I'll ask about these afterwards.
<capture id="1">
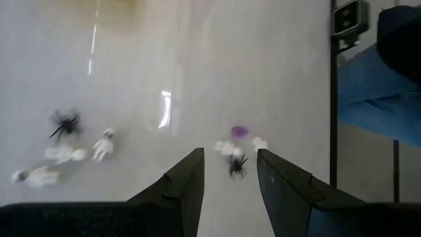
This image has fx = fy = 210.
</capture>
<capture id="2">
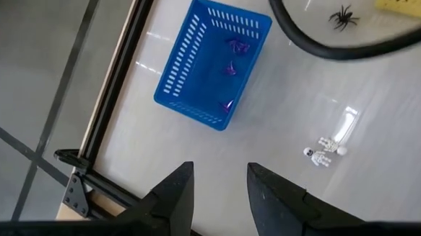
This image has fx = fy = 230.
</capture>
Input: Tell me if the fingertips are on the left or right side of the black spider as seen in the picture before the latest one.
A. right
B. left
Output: A. right
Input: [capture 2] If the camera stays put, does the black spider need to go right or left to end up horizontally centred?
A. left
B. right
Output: A. left
